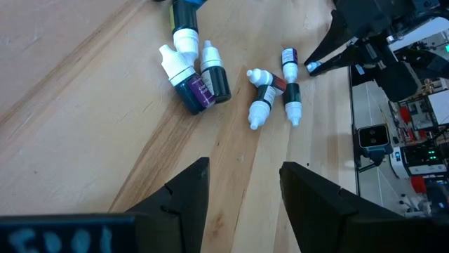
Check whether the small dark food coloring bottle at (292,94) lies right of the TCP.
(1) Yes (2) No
(1)
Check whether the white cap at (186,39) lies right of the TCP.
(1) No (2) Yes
(1)
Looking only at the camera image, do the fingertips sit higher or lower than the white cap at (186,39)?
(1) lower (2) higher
(1)
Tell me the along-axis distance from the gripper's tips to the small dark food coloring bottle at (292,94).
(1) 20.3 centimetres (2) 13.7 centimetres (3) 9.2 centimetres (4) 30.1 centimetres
(3)
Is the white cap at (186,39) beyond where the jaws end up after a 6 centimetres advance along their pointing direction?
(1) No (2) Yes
(1)
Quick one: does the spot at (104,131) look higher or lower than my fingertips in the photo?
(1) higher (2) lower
(1)
